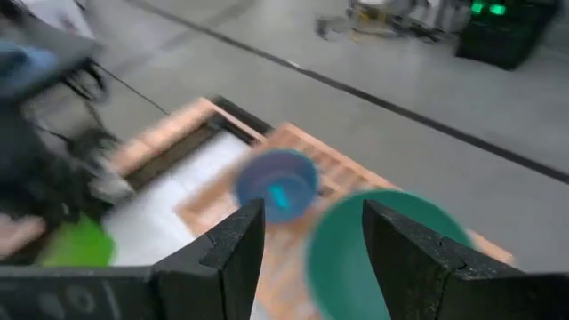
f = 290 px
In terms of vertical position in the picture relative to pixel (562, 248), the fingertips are further up.
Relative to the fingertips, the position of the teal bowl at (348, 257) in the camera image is lower.
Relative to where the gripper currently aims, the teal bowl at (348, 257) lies 5.4 cm right and 14.9 cm down.
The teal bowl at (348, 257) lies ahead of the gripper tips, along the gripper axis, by 15.4 cm.
